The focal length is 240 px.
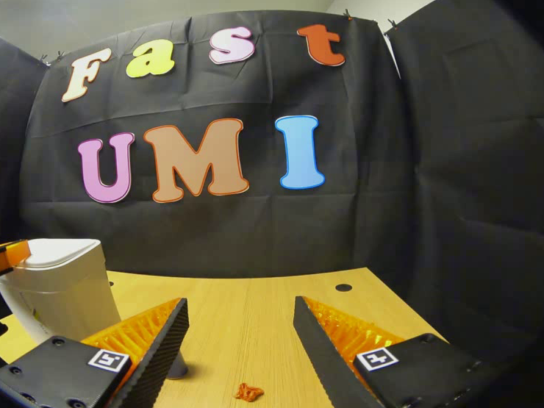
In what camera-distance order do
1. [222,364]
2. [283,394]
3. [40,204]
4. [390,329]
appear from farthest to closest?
[40,204] > [390,329] > [222,364] > [283,394]

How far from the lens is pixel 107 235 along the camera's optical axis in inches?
31.96

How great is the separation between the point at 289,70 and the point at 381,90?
38.5 cm

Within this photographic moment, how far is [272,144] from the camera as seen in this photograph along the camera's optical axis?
0.824 meters

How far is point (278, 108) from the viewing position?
815 mm

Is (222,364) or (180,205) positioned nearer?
(222,364)

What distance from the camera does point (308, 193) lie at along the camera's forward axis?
84.3 cm

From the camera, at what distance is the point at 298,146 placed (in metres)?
0.829

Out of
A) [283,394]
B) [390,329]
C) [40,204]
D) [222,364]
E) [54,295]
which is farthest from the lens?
[40,204]

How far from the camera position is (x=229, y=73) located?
0.806 meters

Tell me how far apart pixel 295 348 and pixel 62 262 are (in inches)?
18.66

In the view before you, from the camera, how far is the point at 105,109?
766 millimetres

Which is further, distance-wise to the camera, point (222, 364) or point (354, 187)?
point (354, 187)

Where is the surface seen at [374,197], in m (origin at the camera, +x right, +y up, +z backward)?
(0.386, 0.032, -0.852)

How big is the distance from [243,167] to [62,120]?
0.860 meters

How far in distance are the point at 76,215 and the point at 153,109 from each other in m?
0.596

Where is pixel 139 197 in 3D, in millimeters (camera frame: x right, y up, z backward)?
(-493, 34, -811)

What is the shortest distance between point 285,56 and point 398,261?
103.0cm

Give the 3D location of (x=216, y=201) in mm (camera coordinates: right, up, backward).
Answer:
(-193, 14, -833)

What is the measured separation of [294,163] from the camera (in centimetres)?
83.3

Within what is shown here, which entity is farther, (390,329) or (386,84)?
(386,84)

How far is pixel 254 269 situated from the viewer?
34.04 inches

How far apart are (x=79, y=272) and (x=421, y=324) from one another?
2.379 feet
